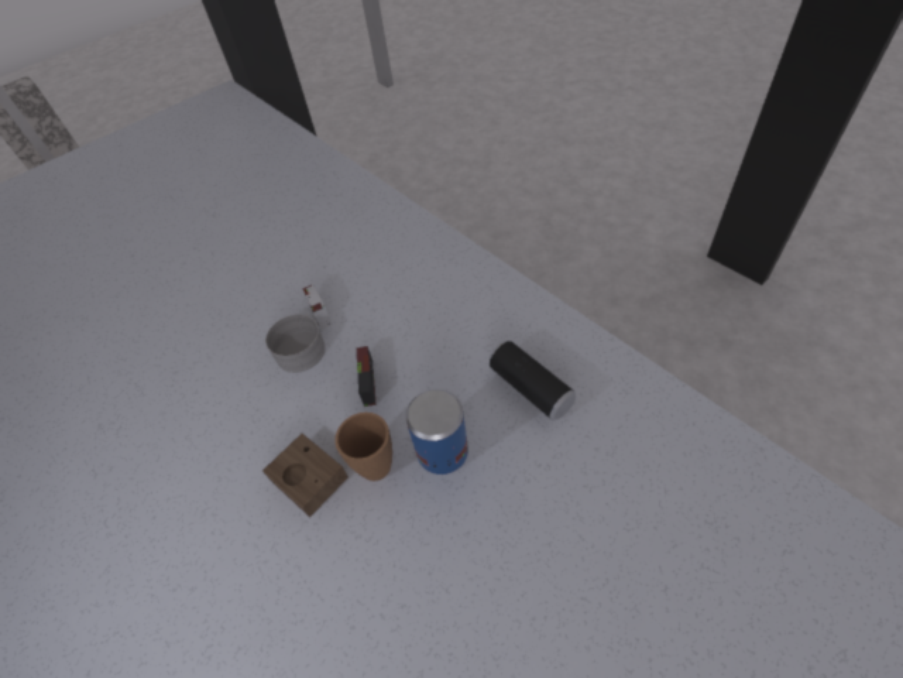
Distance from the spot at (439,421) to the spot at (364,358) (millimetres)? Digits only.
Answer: 213
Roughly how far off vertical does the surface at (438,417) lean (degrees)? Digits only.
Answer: 90
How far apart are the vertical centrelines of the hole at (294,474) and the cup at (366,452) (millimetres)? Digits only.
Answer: 105
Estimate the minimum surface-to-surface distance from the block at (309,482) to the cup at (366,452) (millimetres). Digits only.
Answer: 10
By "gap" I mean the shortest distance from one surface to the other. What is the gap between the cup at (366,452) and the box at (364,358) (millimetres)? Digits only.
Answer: 70
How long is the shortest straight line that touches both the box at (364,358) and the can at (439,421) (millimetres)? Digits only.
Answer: 95
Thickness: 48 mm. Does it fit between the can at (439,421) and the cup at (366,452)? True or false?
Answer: false
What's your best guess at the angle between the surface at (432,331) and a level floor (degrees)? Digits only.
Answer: 0
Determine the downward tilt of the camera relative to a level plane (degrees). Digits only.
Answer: 52
